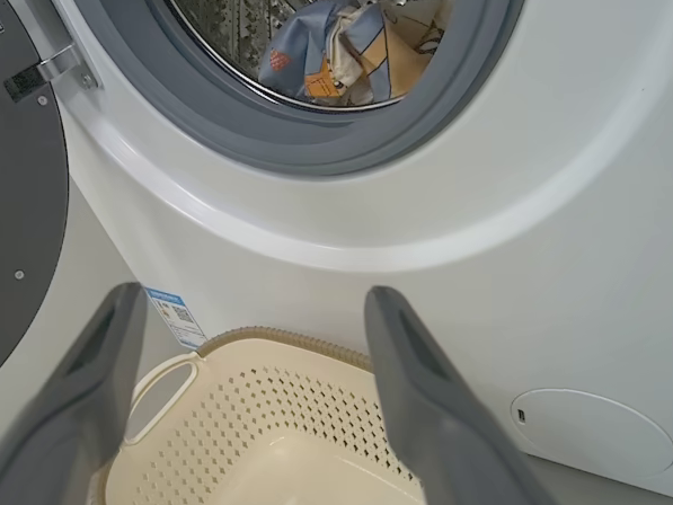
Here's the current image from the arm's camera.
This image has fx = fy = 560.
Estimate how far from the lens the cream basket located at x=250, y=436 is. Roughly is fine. 571 mm.
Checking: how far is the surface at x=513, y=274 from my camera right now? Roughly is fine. 352 mm.
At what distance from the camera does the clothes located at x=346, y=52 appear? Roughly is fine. 416 mm.
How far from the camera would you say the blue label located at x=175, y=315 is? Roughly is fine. 643 mm.
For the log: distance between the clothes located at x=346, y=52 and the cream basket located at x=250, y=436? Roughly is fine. 387 mm.
